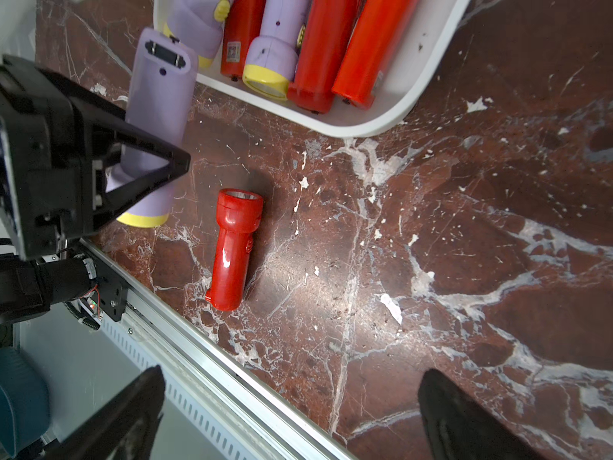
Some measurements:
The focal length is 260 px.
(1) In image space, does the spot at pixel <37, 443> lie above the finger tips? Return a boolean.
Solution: False
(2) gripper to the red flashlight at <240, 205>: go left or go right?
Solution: Left
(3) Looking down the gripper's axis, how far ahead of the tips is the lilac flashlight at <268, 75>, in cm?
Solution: 17.6 centimetres
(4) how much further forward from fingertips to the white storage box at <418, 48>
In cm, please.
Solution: 17.1 centimetres
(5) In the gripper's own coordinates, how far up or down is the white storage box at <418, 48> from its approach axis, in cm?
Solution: 11.5 centimetres up
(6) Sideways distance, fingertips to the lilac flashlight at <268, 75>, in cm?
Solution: 1.8 centimetres to the left
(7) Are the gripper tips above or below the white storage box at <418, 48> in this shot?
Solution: Below
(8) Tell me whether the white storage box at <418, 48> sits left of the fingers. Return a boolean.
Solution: False
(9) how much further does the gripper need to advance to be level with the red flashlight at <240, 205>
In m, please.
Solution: 0.165 metres
